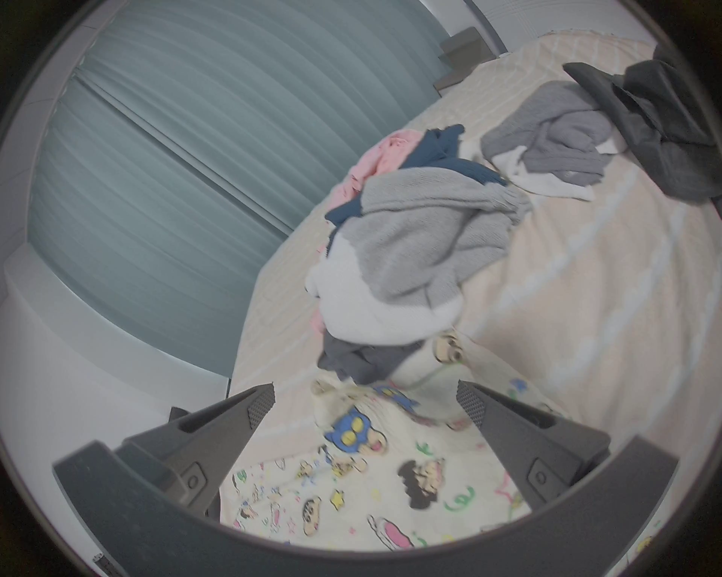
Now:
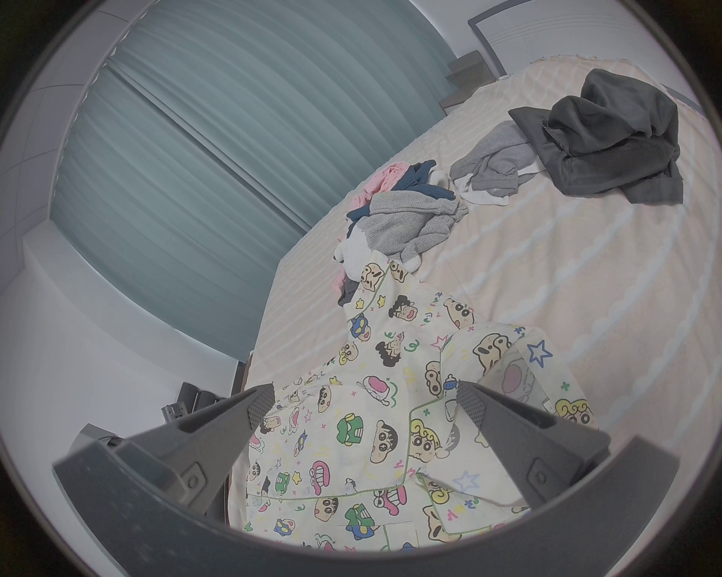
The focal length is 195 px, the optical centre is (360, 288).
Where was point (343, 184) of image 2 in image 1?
[328, 179]
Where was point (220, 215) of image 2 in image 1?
[191, 224]
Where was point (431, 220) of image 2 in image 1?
[474, 222]
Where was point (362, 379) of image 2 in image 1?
[365, 521]
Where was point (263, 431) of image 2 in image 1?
[243, 512]
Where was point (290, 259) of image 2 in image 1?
[270, 271]
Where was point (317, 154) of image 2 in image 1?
[296, 145]
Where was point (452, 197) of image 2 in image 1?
[504, 182]
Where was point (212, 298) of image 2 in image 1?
[193, 315]
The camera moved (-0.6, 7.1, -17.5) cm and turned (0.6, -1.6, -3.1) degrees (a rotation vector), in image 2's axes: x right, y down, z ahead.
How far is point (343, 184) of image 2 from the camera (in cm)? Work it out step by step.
Match in image 1: (328, 179)
Lens distortion: too large to triangulate
Estimated depth ~ 120.5 cm
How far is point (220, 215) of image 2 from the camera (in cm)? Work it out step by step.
Match in image 1: (191, 224)
Lens distortion: too large to triangulate
Estimated depth ~ 112.4 cm
